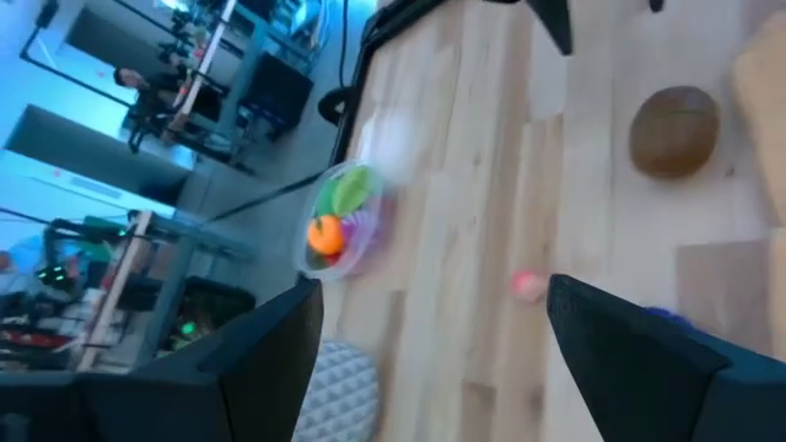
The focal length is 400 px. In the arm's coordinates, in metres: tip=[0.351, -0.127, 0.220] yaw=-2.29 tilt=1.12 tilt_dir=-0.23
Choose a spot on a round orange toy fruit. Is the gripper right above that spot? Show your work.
Round orange toy fruit: at (326, 237)
Where the gripper would land: (668, 396)
Error right in the picture ≈ -0.315 m
Error up in the picture ≈ 0.224 m
Picture right, in the arm's axes = (cos(yaw), sin(yaw)) = (cos(-2.29), sin(-2.29)) = (-0.659, -0.752)
Picture up, in the arm's axes = (-sin(yaw), cos(yaw)) = (0.752, -0.659)
Move = error right · picture right + error up · picture up = -0.315 · (-0.659, -0.752) + 0.224 · (0.752, -0.659) = (0.376, 0.089) m
New position = tip + move = (0.351, -0.127) + (0.376, 0.089) = (0.727, -0.038) m
Length of the move = √(0.376² + 0.089²) = 0.386 m
Lined up (within 0.02 m)? 0.386 ≥ 0.02, so no
